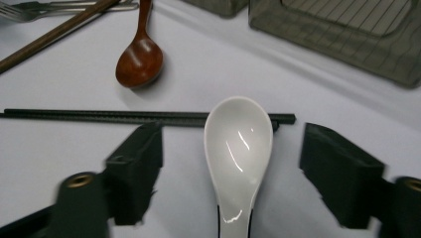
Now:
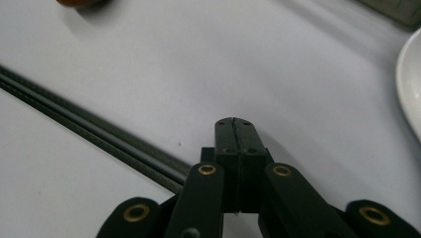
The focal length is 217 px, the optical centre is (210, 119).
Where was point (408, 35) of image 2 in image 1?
[409, 92]
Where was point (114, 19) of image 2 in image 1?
[162, 94]
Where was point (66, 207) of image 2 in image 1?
out of view
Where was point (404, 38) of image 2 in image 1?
[406, 94]
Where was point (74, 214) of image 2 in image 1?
out of view
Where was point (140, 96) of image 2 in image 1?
[191, 156]
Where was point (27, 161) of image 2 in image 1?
hidden
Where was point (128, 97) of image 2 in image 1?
[181, 158]
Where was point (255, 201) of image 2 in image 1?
on the gripper
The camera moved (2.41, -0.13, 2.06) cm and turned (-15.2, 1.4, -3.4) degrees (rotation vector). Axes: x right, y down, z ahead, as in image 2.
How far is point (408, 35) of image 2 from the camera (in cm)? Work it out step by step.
Match in image 1: (409, 92)
Lens distortion: small
With the camera's turn undone = (409, 92) rotated by (15.2, -1.4, 3.4) degrees = (415, 44)
Shift in y = 44 − 35 = 9 px, too small to triangulate
Estimated depth ≈ 12.6 cm
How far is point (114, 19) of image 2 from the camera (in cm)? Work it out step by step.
Match in image 1: (162, 94)
Lens distortion: small
With the camera's turn undone = (162, 94) rotated by (15.2, -1.4, 3.4) degrees = (156, 29)
Shift in x = 156 − 114 = 42 px
Pixels from centre = 156 − 210 = -54 px
Depth = (focal length × move right − pixels from centre × move ahead) / shift = (217 × 2.41 − (-54) × 2.06) / 42 = (522.97 − (-111.24)) / 42 = 634.21 / 42 = 15.1 cm
